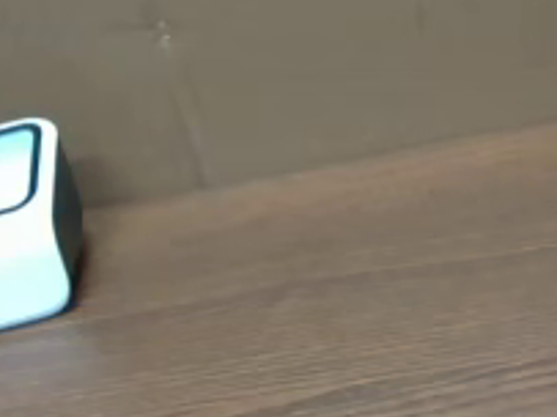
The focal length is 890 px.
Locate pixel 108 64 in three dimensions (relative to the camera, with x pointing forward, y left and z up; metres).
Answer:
(0.638, 0.119, 0.103)

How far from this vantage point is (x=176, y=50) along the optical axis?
627 mm

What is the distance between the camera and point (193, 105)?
2.115ft

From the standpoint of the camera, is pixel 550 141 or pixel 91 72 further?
pixel 91 72

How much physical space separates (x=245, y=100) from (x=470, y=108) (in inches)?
6.29

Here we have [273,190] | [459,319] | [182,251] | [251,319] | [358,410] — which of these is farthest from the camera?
[273,190]

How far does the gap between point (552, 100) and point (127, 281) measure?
1.027 ft

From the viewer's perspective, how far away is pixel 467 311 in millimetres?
444

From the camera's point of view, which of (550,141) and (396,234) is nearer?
(396,234)

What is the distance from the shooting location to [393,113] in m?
0.63

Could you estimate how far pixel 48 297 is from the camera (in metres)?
0.54

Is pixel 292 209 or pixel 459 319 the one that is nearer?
pixel 459 319

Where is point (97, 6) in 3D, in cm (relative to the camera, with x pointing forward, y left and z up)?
(61.8, 12.3, 14.0)

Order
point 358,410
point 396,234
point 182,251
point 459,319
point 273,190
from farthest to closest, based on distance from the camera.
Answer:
point 273,190
point 182,251
point 396,234
point 459,319
point 358,410

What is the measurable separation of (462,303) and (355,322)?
56 mm

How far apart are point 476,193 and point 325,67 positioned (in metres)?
0.14

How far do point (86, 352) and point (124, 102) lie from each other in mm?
214

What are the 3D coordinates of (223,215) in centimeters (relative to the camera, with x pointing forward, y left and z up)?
(61.8, 3.6, -0.4)

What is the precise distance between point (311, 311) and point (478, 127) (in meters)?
0.22

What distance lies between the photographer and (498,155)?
0.59 metres

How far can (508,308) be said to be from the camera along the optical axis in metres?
0.43

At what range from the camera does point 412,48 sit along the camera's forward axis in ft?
1.98

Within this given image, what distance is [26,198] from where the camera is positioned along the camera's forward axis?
547 millimetres
